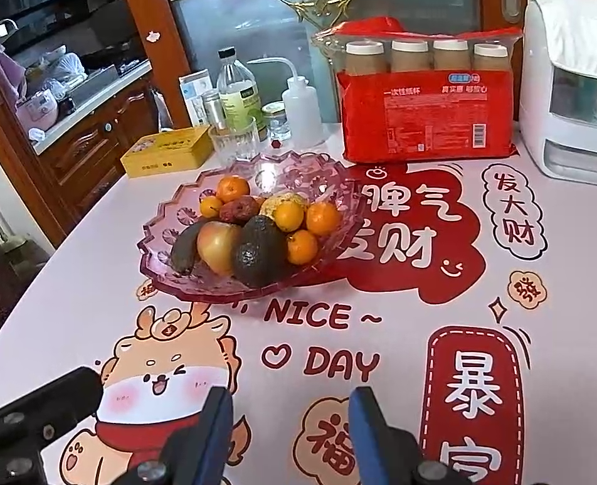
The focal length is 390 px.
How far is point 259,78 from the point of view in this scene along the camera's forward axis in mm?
743

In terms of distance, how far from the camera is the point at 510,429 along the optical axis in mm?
268

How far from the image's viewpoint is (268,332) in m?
0.397

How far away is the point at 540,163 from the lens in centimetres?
51.4

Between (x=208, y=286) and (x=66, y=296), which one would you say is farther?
(x=66, y=296)

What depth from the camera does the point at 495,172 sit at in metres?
0.549

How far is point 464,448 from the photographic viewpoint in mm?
266

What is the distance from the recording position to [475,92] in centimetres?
51.0

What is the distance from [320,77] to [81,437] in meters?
0.742

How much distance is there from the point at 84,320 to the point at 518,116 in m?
0.818

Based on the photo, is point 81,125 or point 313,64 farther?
point 81,125

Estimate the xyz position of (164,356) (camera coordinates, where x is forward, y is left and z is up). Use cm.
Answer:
(39.3, 14.9, -12.4)

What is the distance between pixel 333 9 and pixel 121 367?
68.6 cm

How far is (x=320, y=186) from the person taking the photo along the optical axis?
1.661ft

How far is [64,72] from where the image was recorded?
55.72 inches

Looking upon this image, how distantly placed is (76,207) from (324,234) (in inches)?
54.71

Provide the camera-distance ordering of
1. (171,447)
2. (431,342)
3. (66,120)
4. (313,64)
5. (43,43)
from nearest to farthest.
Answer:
1. (171,447)
2. (431,342)
3. (313,64)
4. (66,120)
5. (43,43)

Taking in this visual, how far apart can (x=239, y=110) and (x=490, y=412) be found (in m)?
0.631

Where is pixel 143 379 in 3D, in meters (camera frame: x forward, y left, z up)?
(0.374, 0.170, -0.146)

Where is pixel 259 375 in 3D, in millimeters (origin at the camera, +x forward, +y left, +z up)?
(358, 38, -130)

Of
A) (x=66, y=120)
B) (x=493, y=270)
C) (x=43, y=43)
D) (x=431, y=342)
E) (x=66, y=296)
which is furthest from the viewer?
(x=43, y=43)

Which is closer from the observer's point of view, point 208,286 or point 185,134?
point 208,286

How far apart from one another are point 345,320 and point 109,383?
276mm
